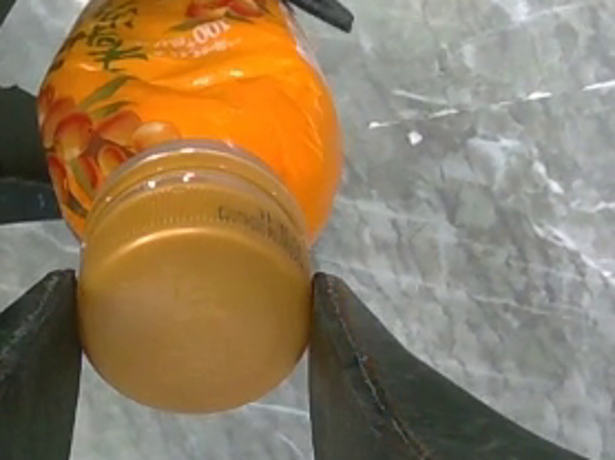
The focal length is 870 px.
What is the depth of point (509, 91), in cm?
38.5
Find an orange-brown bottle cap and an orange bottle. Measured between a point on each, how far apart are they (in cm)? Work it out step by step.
Orange-brown bottle cap: at (195, 264), depth ~ 13.2 cm
Orange bottle: at (191, 136), depth ~ 16.2 cm
Gap in the image plane ~ 2.1 cm
Depth gap = 16.2 - 13.2 = 3.0 cm
Distance = sqrt(gap in the image plane**2 + depth gap**2) = sqrt(2.1**2 + 3.0**2) = 3.7 cm
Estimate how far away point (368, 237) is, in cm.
40.2
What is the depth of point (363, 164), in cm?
39.8
